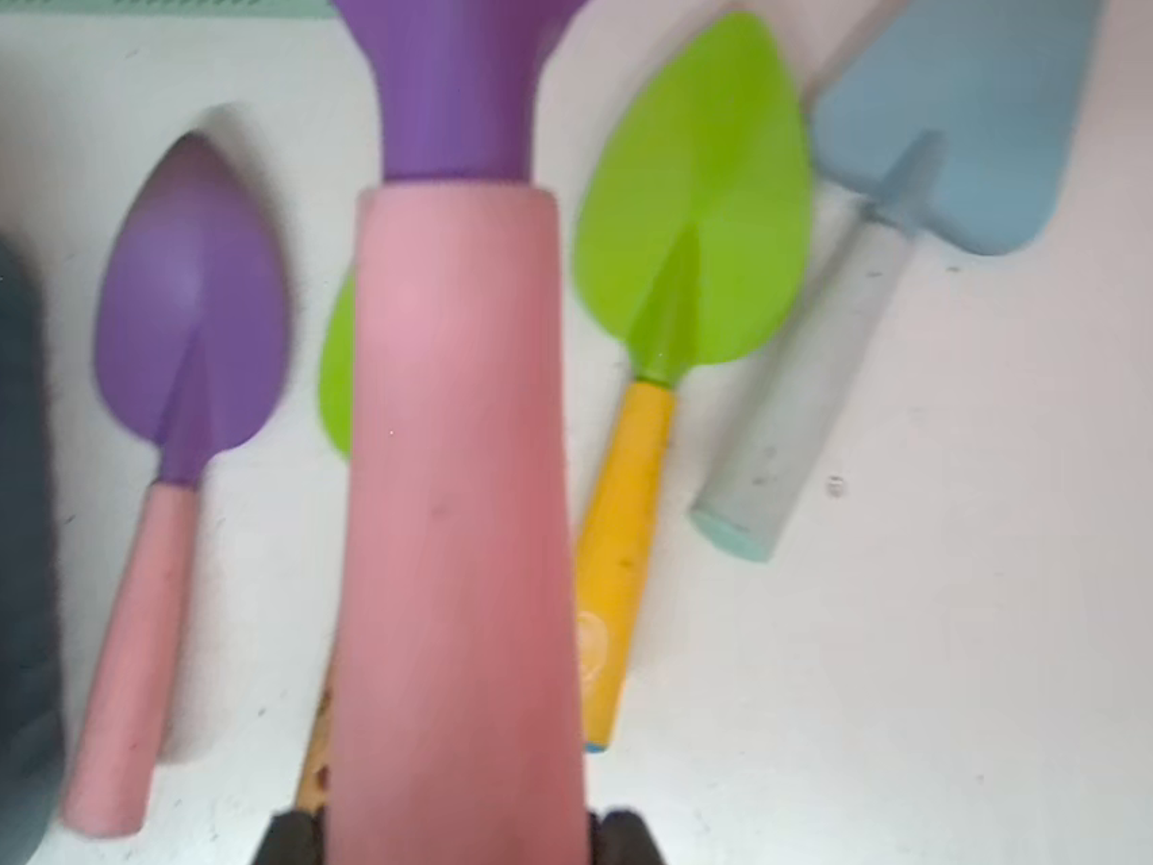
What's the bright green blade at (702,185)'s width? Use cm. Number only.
7.3
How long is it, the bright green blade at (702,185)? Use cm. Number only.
11.3
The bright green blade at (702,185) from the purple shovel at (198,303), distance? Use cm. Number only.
17.8
